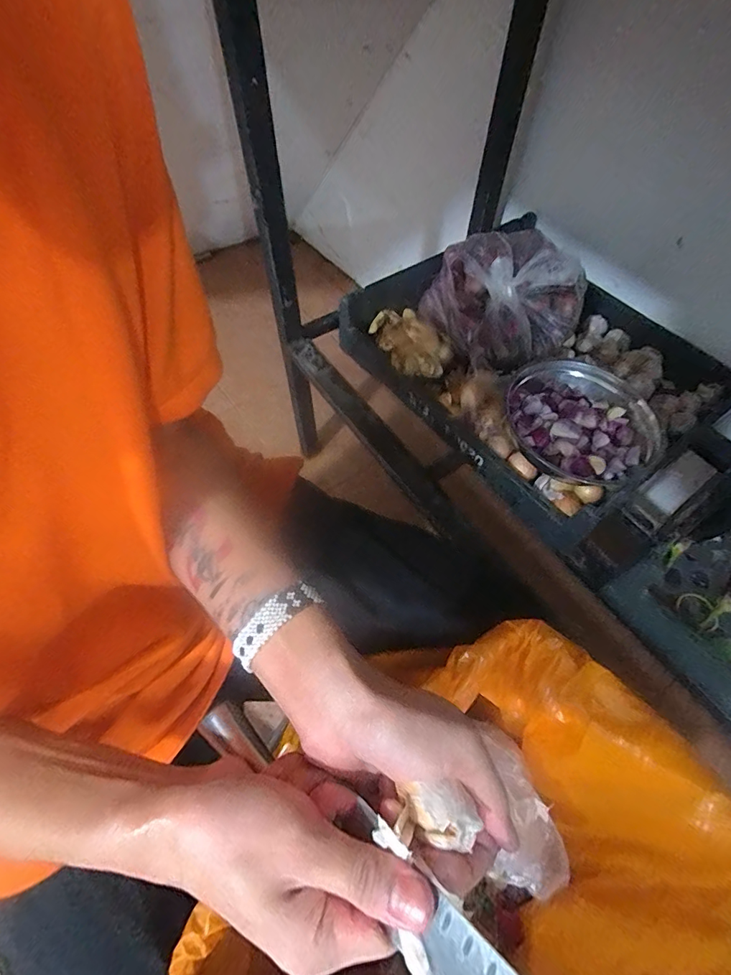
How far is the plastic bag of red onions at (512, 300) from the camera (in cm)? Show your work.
Endpoints: (418, 302), (584, 301)
Actual size ≈ 29.1 cm
Apparent size = √((584 - 418)² + (302 - 301)²) = 166 px
Focal length ≈ 440 px
Depth = focal length × actual size / apparent size = 440 × 29.1 / 166 = 77.1 cm
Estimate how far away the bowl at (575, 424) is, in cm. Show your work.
Endpoints: (508, 424), (659, 424)
Actual size ≈ 22.7 cm
Apparent size = 659 - 508 = 151 px
Depth = focal length × actual size / apparent size = 440 × 22.7 / 151 = 66.1 cm
